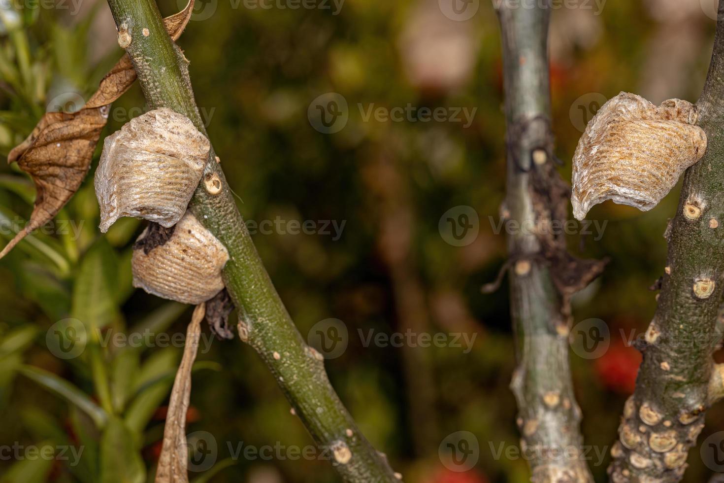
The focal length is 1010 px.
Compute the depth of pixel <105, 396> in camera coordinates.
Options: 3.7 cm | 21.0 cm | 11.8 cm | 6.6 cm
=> 21.0 cm
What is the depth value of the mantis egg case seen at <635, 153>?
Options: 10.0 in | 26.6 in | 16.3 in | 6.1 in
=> 6.1 in
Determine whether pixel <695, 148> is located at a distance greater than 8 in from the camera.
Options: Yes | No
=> No
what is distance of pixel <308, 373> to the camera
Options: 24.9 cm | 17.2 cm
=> 17.2 cm
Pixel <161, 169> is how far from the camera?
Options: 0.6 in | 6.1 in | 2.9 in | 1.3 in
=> 6.1 in
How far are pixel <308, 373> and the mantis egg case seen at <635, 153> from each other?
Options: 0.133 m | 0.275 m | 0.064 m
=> 0.064 m
